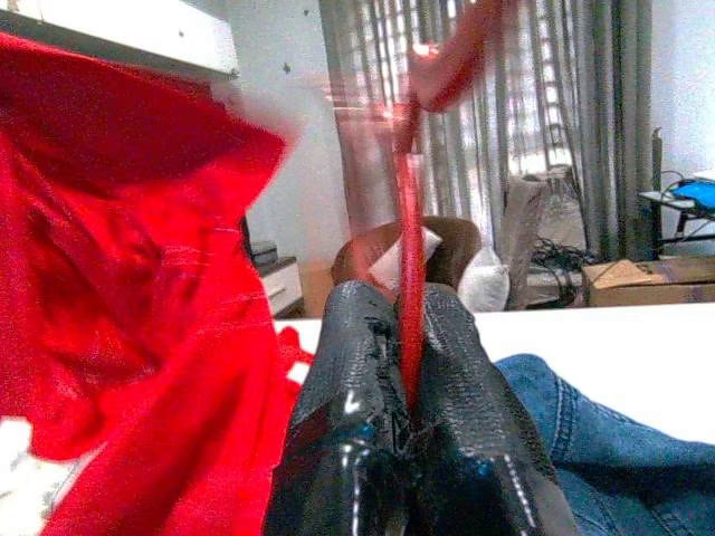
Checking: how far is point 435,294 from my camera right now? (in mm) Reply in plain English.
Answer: 82 mm.
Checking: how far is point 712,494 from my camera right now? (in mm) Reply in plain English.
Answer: 273 mm.
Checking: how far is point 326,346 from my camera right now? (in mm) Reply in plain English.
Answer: 69 mm.
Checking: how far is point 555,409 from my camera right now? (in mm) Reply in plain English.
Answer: 272 mm.
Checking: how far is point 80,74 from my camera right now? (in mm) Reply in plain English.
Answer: 228 mm.
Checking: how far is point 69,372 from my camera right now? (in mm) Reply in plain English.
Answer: 251 mm.
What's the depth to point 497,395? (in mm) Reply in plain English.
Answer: 62 mm, roughly.
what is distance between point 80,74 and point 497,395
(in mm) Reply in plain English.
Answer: I get 258 mm.
